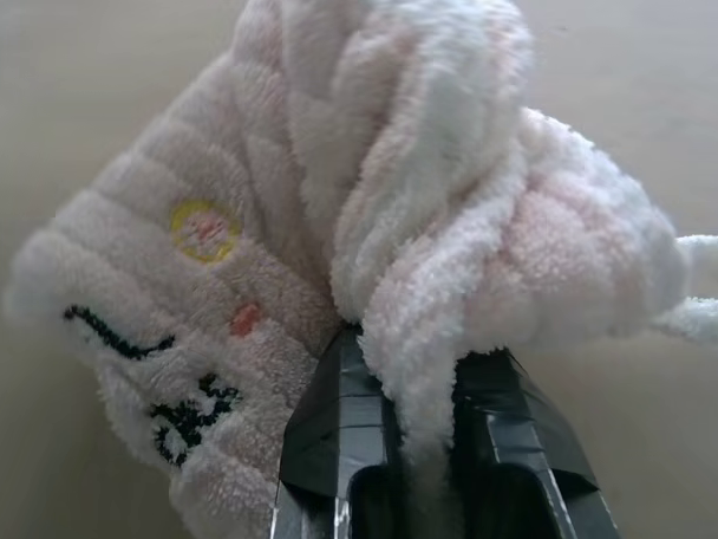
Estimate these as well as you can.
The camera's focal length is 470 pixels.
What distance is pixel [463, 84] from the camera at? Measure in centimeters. Approx. 6.6 centimeters.
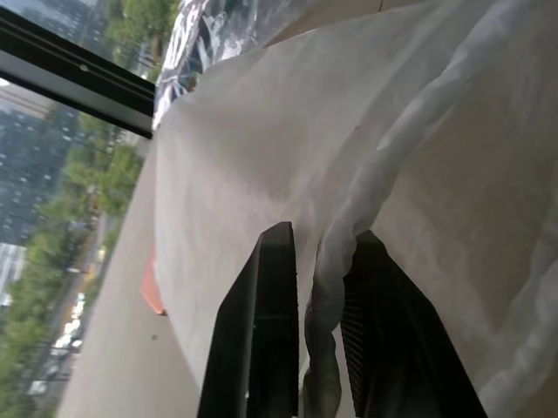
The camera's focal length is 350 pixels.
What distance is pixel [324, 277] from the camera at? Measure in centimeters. Approx. 7.0 centimeters.
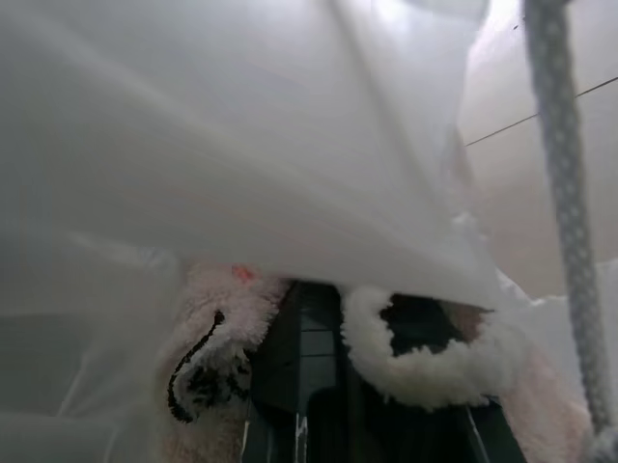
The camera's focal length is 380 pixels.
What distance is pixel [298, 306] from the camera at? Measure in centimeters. Approx. 6.3 centimeters.
